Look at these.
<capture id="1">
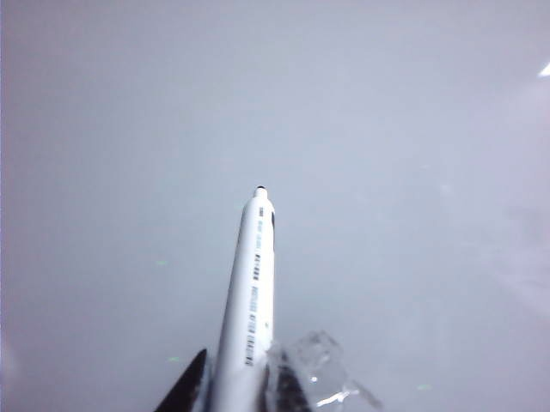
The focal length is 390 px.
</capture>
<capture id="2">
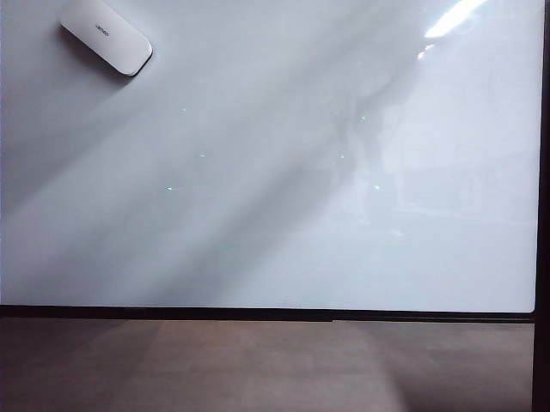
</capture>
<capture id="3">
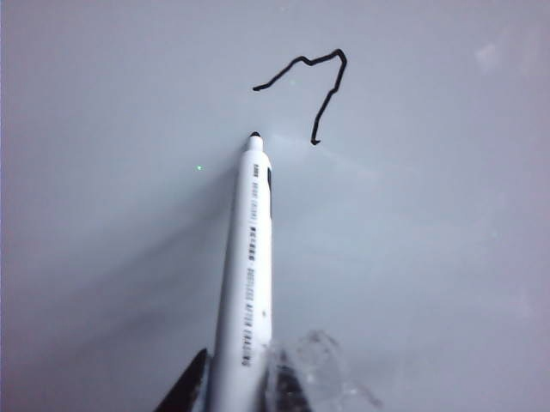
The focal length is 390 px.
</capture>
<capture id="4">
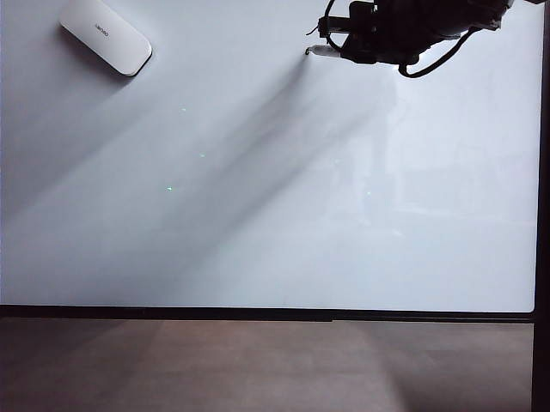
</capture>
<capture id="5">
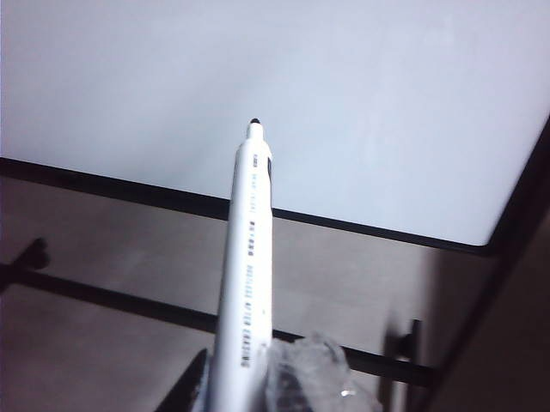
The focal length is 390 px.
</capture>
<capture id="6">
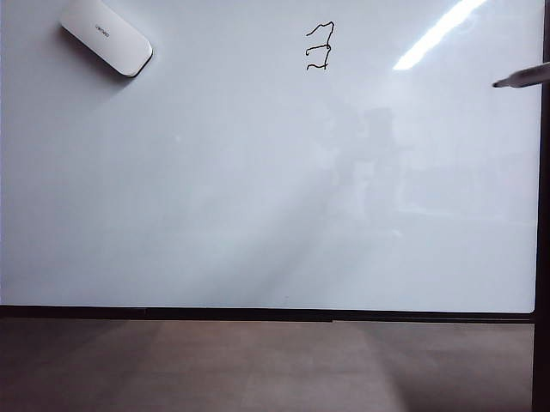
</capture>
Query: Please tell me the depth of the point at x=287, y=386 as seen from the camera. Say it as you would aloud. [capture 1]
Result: Eight centimetres
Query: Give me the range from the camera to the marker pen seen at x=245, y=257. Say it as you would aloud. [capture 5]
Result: Eleven centimetres
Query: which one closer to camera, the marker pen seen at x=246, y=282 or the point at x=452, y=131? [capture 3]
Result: The marker pen seen at x=246, y=282
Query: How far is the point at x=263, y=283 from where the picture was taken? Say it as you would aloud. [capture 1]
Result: Twelve centimetres
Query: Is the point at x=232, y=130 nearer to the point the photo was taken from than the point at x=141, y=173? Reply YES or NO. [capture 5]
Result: YES
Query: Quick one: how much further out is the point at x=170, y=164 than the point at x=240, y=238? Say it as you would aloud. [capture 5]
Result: Forty-one centimetres
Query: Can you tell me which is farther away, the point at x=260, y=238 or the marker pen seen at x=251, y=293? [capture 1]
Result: The point at x=260, y=238
